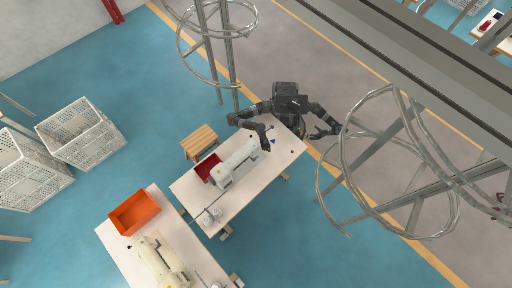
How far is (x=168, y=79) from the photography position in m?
3.480

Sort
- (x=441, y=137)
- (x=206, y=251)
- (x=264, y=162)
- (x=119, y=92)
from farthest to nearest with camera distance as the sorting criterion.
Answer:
(x=119, y=92) → (x=441, y=137) → (x=264, y=162) → (x=206, y=251)

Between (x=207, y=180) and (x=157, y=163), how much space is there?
47.07 inches

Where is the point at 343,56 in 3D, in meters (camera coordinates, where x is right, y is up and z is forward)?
(1.266, 1.266, 3.649)

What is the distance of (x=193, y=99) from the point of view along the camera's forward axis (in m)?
3.346

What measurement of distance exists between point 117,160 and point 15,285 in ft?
4.846

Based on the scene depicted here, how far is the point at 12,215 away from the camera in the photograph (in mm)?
2734

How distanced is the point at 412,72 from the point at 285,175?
2538 millimetres

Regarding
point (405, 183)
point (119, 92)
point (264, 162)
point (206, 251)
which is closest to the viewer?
point (206, 251)

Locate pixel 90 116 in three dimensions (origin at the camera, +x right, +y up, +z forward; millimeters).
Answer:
(-1928, 320, 2939)

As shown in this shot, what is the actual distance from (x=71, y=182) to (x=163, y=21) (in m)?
2.663

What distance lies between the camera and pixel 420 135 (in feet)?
10.269

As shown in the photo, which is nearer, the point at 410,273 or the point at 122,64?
the point at 410,273

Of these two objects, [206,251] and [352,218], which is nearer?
[206,251]

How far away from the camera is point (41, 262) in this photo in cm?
254.6

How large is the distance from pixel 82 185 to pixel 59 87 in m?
1.524

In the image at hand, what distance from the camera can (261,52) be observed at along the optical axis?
12.073 feet

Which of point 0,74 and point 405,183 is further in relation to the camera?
point 0,74

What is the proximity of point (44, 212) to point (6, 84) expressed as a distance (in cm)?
203.3

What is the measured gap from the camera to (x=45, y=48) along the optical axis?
355.9 cm

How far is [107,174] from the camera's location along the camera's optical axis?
9.590ft

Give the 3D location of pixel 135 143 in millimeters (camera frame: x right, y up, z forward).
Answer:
(-1473, 6, 3084)

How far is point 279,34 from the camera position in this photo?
382.6 centimetres
